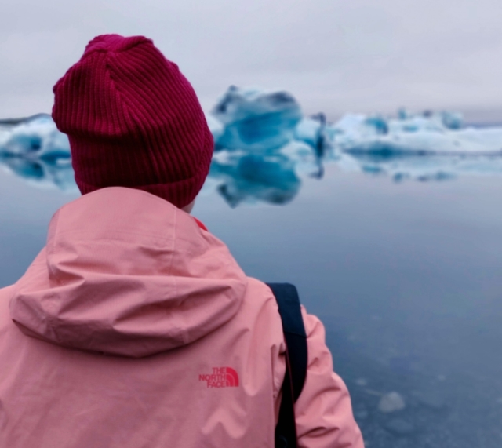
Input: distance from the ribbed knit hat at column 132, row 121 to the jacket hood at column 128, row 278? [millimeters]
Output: Close to 240 millimeters.
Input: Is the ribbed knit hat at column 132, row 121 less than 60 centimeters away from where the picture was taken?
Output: nope
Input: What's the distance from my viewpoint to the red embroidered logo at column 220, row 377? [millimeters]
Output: About 1012 millimeters.
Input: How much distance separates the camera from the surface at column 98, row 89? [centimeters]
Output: The surface at column 98, row 89 sits about 105.1 centimeters away.
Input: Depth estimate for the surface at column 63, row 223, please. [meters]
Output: That's 0.990 meters.
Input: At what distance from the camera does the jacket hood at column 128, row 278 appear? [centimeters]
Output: The depth is 94.6 centimeters.
